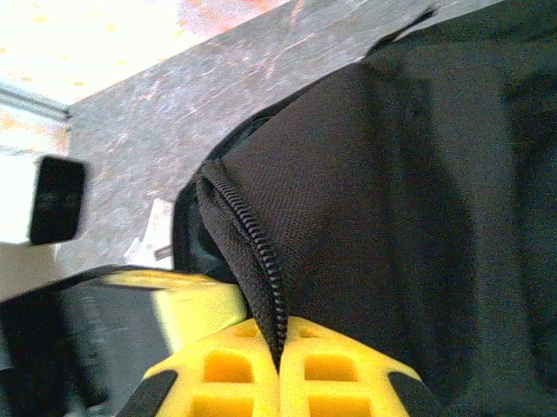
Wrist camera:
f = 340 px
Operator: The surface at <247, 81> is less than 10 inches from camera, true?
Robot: no
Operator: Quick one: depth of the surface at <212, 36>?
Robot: ~19.1 inches
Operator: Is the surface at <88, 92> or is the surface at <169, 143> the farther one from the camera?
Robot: the surface at <88, 92>
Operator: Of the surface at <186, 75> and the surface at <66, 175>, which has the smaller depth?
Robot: the surface at <66, 175>
